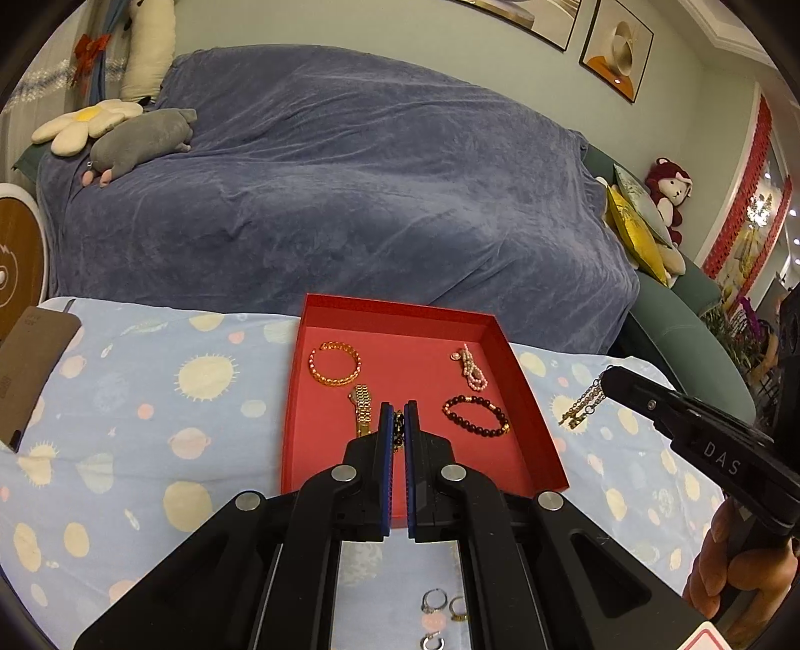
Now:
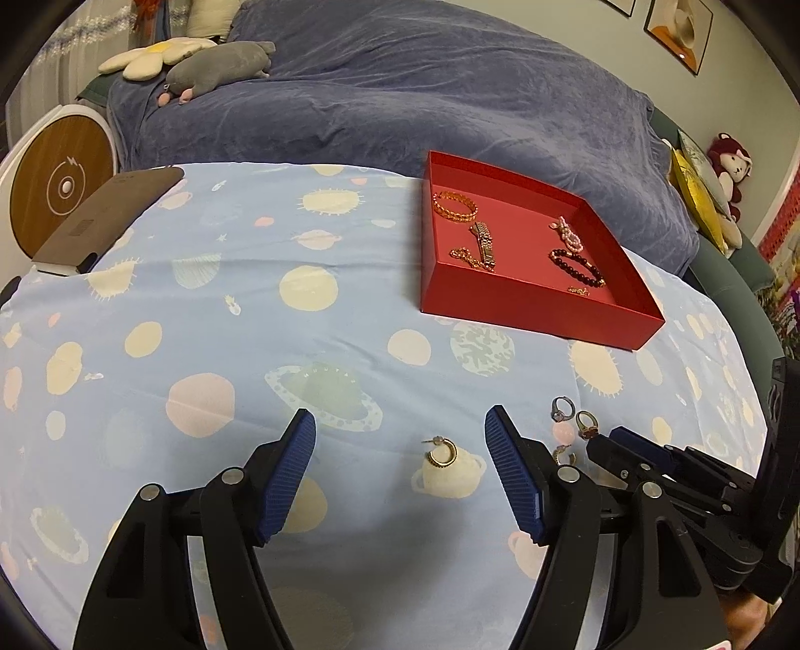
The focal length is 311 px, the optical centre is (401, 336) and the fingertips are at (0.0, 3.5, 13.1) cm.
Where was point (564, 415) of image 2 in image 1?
[435, 607]
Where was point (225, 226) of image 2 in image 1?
[114, 414]
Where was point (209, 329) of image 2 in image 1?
[120, 542]
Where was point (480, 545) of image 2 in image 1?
out of view
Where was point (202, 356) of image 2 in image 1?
[122, 567]
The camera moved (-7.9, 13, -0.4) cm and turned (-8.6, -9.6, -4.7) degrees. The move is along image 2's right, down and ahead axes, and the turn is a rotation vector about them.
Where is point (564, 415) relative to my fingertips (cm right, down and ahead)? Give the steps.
Match in image 1: (435, 607)
Lens distortion: too large to triangulate
Estimated depth ≈ 20.2 cm
Right of the camera ≈ 12.1 cm
Down from the camera ≈ 5.9 cm
From the fingertips = (right, down, depth) − fingertips = (12.1, 5.9, 20.2) − (0.0, 3.5, 13.1) = (12.1, 2.4, 7.1) cm
Would closing now pinch that exact spot? no
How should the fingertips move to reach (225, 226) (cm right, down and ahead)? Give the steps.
Match in image 1: (114, 414)
Lens distortion: too large to triangulate
Estimated depth ≈ 25.3 cm
Right of the camera ≈ -17.1 cm
Down from the camera ≈ -10.7 cm
From the fingertips = (right, down, depth) − fingertips = (-17.1, -10.7, 25.3) − (0.0, 3.5, 13.1) = (-17.1, -14.2, 12.2) cm
Would closing now pinch that exact spot? no
